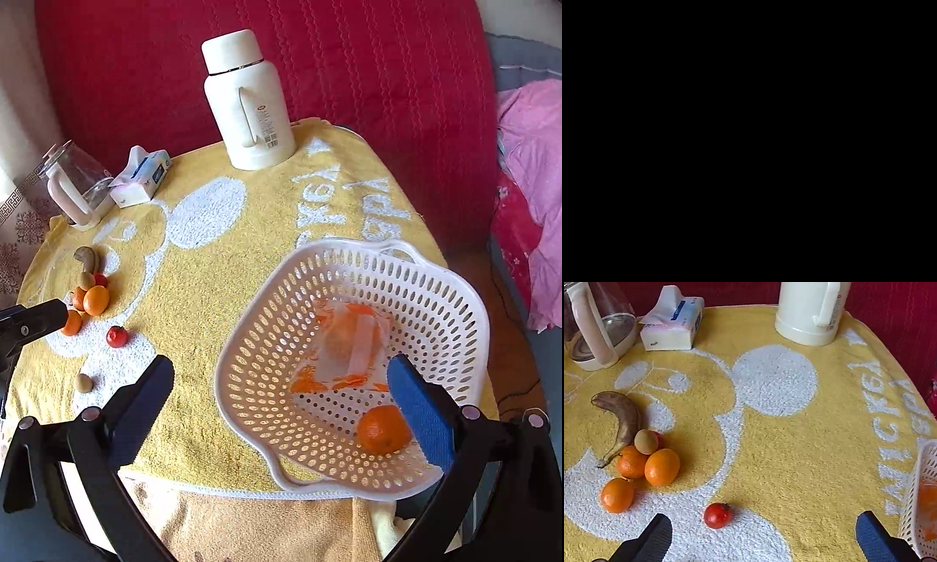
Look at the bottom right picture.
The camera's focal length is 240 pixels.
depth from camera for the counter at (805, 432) 12.4 inches
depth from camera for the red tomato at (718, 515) 9.0 inches
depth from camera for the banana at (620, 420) 10.9 inches
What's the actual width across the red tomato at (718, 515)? 1.2 inches
